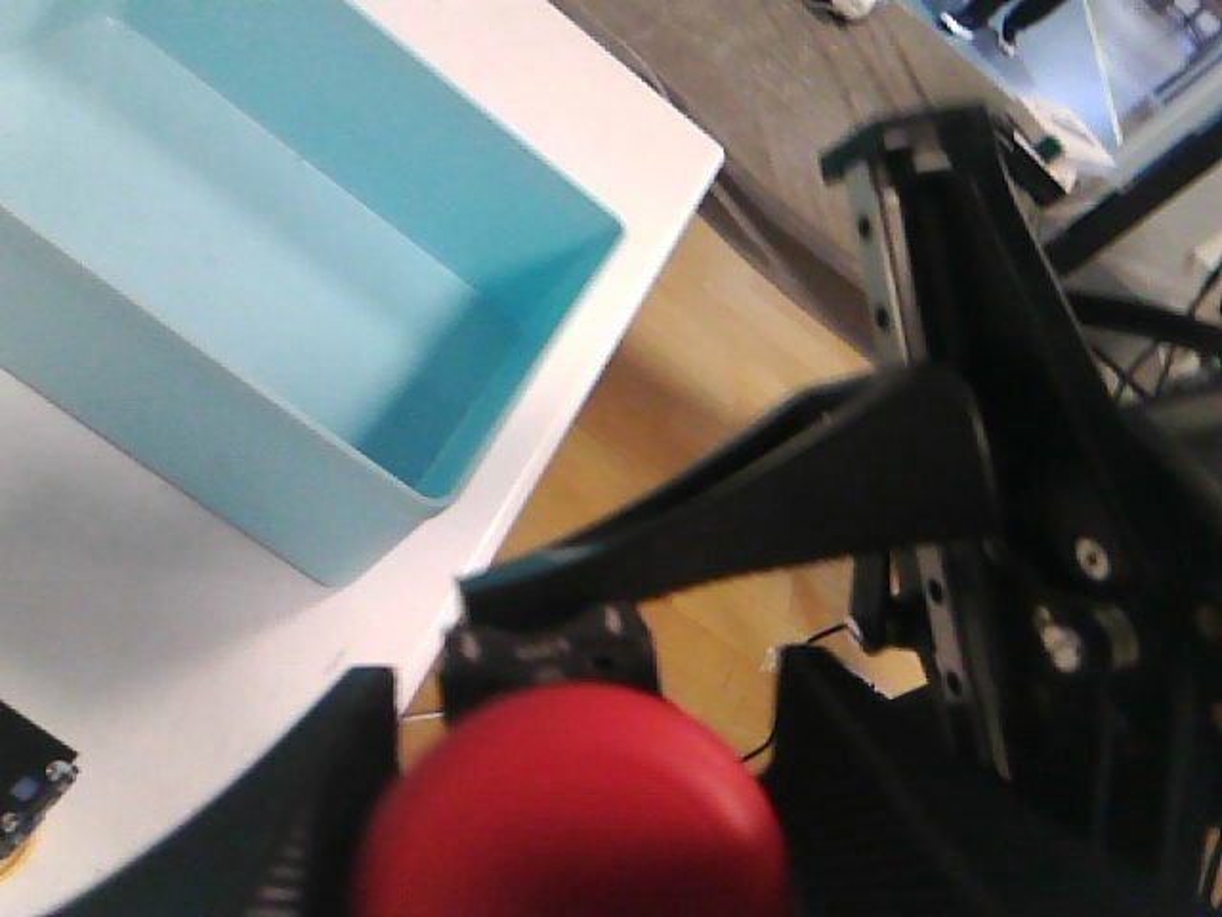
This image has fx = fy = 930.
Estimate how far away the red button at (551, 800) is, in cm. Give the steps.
Real size: about 3.9 cm
Edges: (384, 800), (766, 800)
Size in pixels = 766 - 384 = 382 px
Depth = focal length * real size / size in pixels = 930 * 3.9 / 382 = 9.5 cm
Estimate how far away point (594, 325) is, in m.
0.613
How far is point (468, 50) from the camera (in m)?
0.695
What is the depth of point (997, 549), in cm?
17.5
